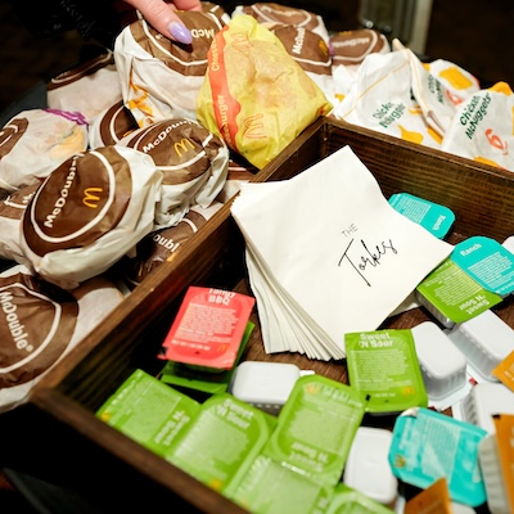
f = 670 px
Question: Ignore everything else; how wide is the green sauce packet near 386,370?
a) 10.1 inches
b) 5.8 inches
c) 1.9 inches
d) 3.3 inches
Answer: c

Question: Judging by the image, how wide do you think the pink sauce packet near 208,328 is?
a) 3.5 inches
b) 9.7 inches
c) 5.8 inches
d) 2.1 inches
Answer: d

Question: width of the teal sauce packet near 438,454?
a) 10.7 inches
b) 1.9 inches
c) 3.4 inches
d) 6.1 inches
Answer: b

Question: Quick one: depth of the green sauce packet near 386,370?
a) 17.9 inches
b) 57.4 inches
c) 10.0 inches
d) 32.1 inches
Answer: a

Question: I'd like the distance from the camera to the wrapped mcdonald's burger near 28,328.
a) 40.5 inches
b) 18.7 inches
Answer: b

